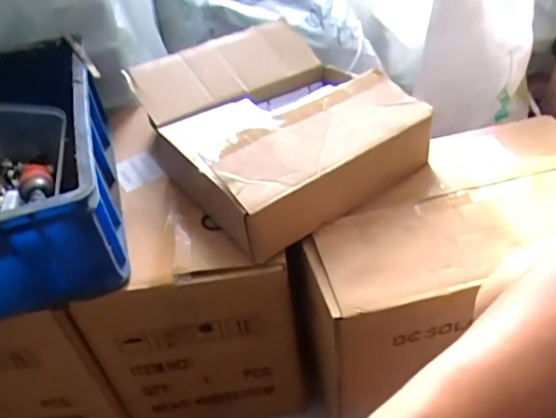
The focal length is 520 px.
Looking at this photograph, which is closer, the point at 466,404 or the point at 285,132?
the point at 466,404

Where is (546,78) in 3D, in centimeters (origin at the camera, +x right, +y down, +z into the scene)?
(58.6, -28.4, 113.5)

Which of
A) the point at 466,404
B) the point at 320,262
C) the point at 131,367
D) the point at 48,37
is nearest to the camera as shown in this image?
the point at 466,404

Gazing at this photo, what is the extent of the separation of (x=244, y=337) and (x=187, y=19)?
0.768 m

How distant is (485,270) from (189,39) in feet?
2.943

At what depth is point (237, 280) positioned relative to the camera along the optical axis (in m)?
0.605

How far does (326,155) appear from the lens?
615mm

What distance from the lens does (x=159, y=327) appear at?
64.9cm

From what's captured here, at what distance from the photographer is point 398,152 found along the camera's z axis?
2.135ft

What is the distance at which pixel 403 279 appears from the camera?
0.576m

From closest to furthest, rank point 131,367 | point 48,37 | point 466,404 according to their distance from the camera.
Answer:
point 466,404 < point 131,367 < point 48,37

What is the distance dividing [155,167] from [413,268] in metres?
0.385

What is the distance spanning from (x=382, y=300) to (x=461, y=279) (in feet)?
0.291

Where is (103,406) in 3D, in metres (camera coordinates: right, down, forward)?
(-0.251, 0.283, 0.747)

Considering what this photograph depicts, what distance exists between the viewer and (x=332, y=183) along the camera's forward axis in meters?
0.602

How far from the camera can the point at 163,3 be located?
116.7 cm

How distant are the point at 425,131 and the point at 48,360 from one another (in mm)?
562

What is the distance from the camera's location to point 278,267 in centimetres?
60.8

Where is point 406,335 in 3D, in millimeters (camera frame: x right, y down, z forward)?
(147, 145, 597)

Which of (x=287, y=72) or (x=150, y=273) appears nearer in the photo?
(x=150, y=273)

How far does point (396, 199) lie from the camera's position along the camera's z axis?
0.655 meters

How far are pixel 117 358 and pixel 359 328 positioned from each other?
324 millimetres
